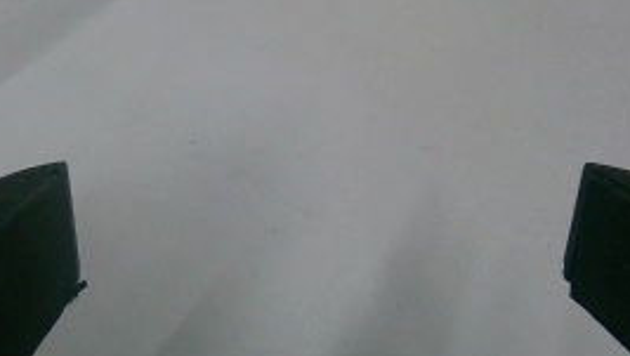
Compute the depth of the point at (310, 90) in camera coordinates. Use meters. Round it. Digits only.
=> 0.18
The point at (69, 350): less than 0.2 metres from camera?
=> yes
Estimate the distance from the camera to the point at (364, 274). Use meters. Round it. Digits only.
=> 0.15
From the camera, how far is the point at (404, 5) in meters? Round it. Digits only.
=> 0.22
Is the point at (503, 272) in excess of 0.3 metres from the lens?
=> no
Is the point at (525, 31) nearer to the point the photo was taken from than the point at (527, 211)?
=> no
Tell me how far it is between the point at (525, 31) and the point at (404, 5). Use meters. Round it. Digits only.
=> 0.05
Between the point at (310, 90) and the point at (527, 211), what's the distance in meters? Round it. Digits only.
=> 0.08
